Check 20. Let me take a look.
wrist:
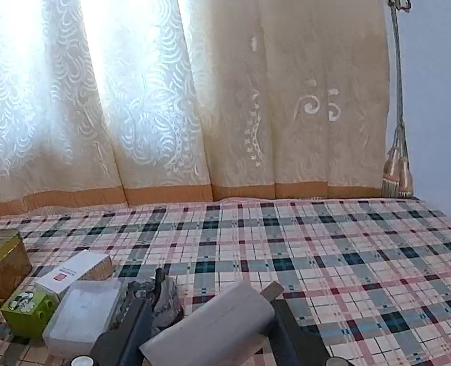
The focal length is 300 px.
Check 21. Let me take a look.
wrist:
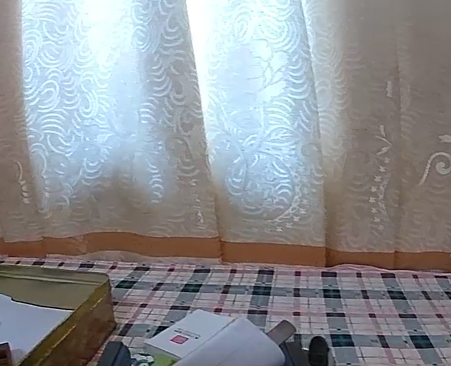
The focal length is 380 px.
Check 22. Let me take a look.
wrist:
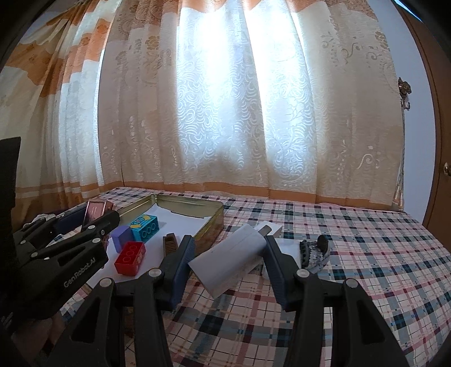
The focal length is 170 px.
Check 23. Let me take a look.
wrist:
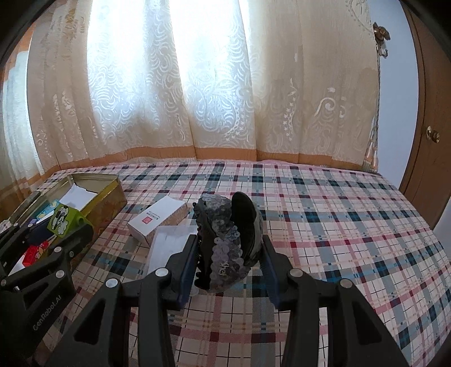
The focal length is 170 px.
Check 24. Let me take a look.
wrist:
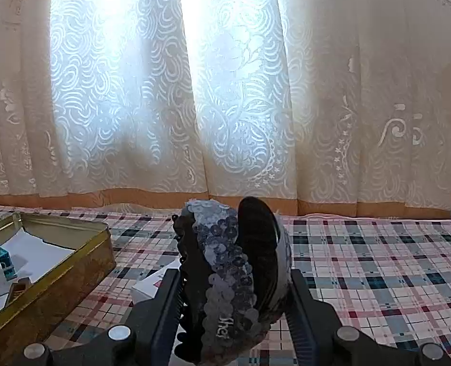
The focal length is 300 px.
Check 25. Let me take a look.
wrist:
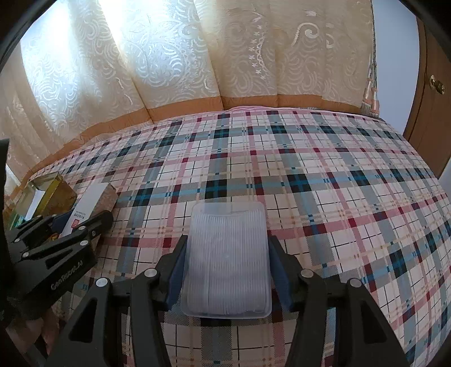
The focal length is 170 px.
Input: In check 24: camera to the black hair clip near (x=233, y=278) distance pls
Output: 0.104m
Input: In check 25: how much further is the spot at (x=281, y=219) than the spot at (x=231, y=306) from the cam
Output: 0.056m
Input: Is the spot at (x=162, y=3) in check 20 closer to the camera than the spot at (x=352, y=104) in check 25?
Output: No
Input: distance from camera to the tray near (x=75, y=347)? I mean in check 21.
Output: 0.256m
